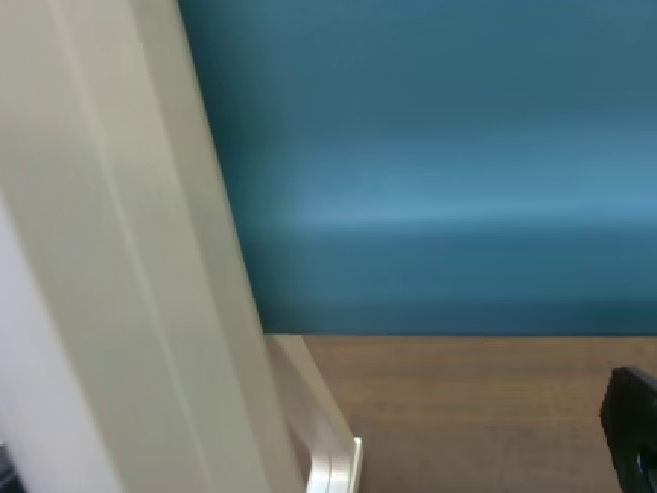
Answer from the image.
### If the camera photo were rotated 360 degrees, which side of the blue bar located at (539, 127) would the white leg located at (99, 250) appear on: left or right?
Left

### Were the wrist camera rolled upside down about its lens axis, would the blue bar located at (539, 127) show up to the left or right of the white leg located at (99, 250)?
Left

